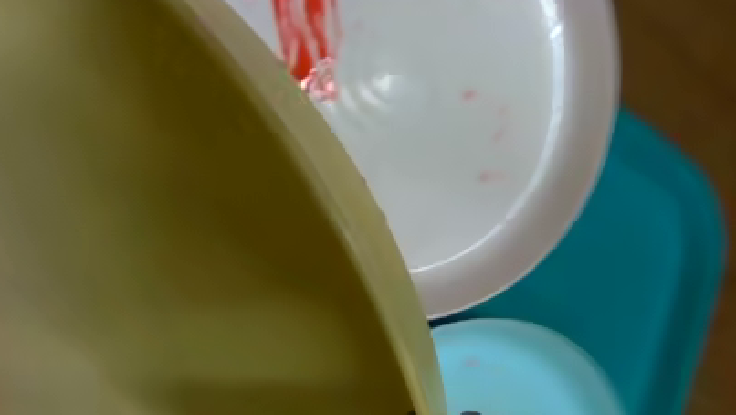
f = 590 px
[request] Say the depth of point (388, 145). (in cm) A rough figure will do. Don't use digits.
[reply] twenty-four centimetres
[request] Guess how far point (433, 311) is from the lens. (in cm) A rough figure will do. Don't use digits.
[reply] twenty-three centimetres
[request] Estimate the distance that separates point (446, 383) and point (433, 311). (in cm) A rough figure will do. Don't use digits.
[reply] four centimetres
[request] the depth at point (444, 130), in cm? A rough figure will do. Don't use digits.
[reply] twenty-five centimetres
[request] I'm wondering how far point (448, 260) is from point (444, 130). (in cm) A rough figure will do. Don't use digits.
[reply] five centimetres
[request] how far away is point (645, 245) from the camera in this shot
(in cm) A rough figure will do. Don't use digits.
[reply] thirty centimetres
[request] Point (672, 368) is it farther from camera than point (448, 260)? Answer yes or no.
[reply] yes
